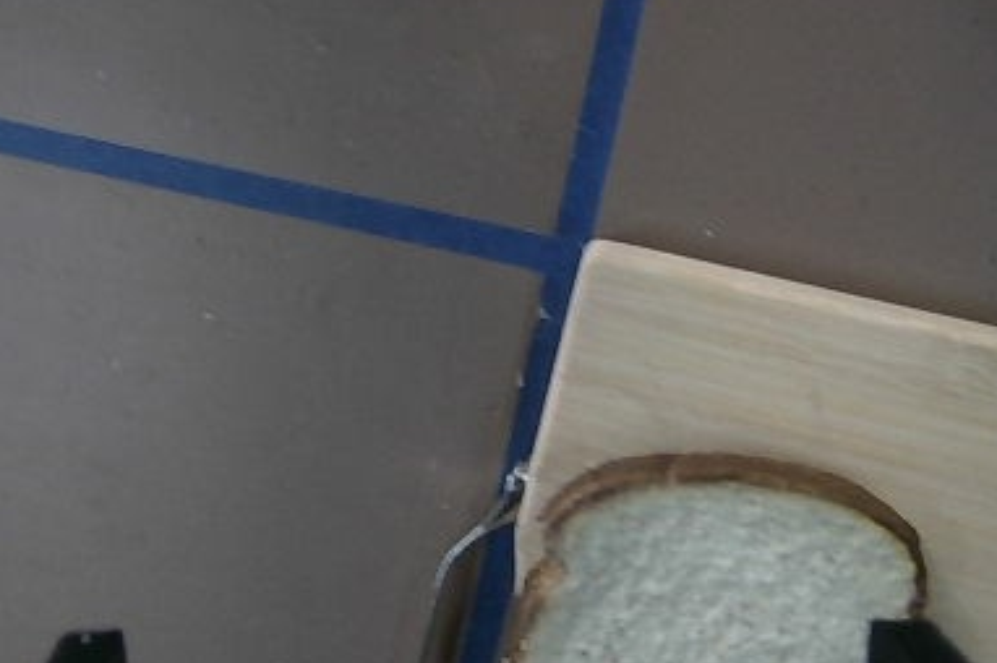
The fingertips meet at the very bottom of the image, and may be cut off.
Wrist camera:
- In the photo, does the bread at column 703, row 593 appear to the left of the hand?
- nope
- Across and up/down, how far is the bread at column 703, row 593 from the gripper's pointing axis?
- right 64 millimeters, down 51 millimeters
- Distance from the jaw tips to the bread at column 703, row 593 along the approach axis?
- 141 millimeters
